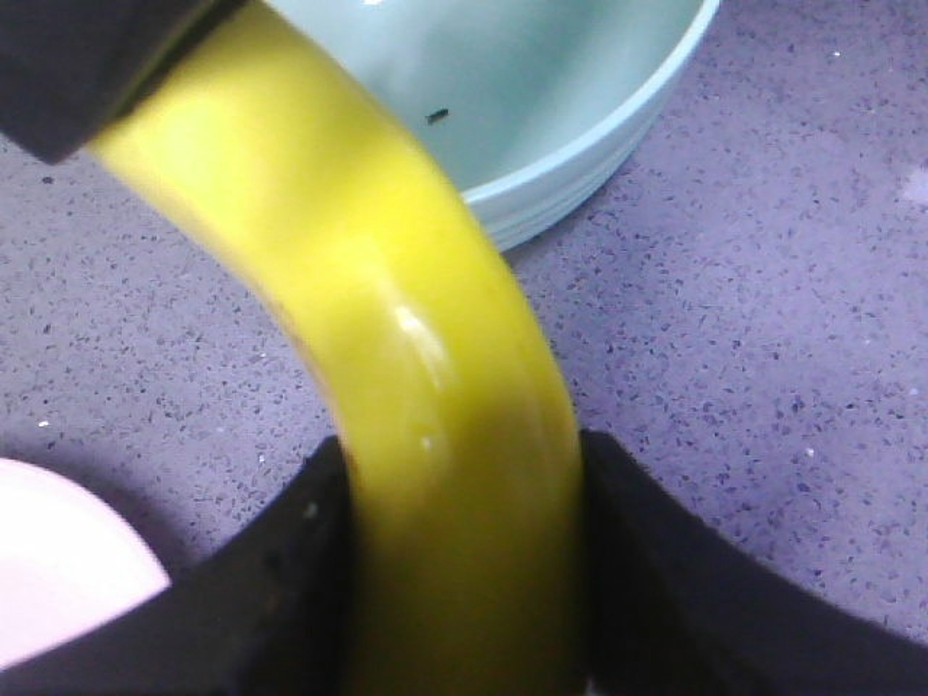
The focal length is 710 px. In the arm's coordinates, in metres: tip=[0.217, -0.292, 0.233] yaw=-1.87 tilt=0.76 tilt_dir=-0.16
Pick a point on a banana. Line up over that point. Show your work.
Banana: at (258, 145)
Where the gripper would land: (462, 522)
Gap right in the picture ≈ -0.021 m
Gap up in the picture ≈ 0.038 m
Picture right, in the arm's axes = (cos(yaw), sin(yaw)) = (cos(-1.87), sin(-1.87)) = (-0.295, -0.956)
Picture up, in the arm's axes = (-sin(yaw), cos(yaw)) = (0.956, -0.295)
Move = gap right × picture right + gap up × picture up = -0.021 × (-0.295, -0.956) + 0.038 × (0.956, -0.295) = (0.043, 0.009) m
New position = tip + move = (0.217, -0.292) + (0.043, 0.009) = (0.260, -0.283) m
Length of the move = √(0.043² + 0.009²) = 0.044 m
Already lined up (within 0.02 m)? 0.044 ≥ 0.02, so no
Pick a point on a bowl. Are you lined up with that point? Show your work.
Bowl: at (529, 97)
Where the gripper would land: (462, 522)
Gap right in the picture ≈ 0.012 m
Gap up in the picture ≈ 0.173 m
Picture right, in the arm's axes = (cos(yaw), sin(yaw)) = (cos(-1.87), sin(-1.87)) = (-0.295, -0.956)
Picture up, in the arm's axes = (-sin(yaw), cos(yaw)) = (0.956, -0.295)
Move = gap right × picture right + gap up × picture up = 0.012 × (-0.295, -0.956) + 0.173 × (0.956, -0.295) = (0.162, -0.063) m
New position = tip + move = (0.217, -0.292) + (0.162, -0.063) = (0.379, -0.355) m
Length of the move = √(0.162² + (-0.063)²) = 0.174 m
Lined up (within 0.02 m)? 0.174 ≥ 0.02, so no
